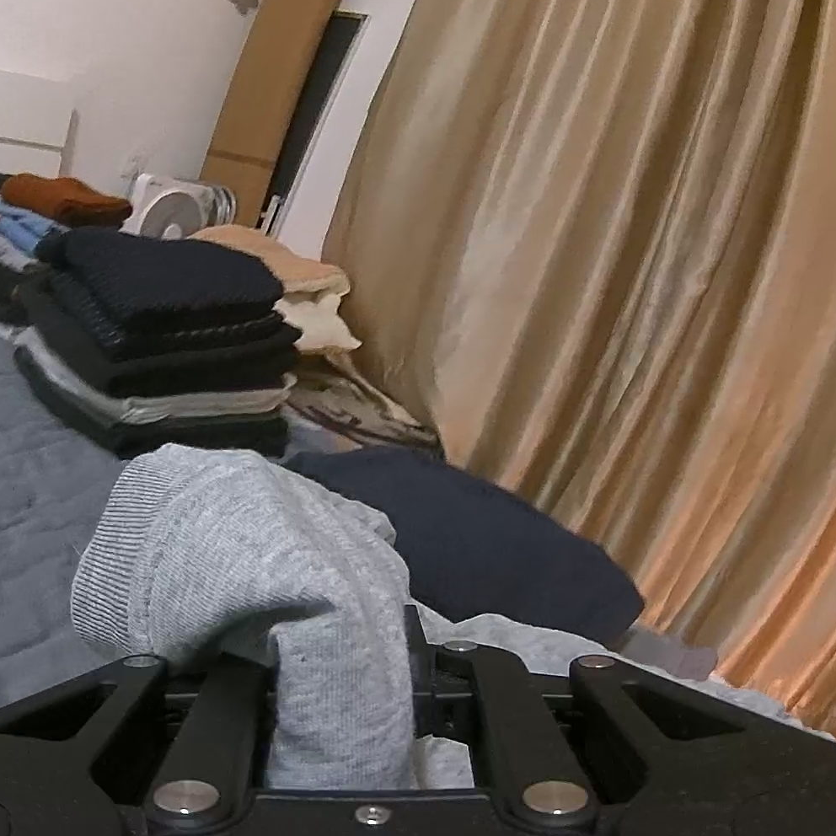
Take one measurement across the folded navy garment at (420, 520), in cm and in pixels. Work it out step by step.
Real size ≈ 33.3 cm
Edges: (310, 453), (619, 641)
Size in the image = √((619 - 310)² + (641 - 453)²) = 362 px
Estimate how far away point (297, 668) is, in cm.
8.9
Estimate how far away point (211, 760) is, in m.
0.07
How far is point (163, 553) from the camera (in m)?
0.10
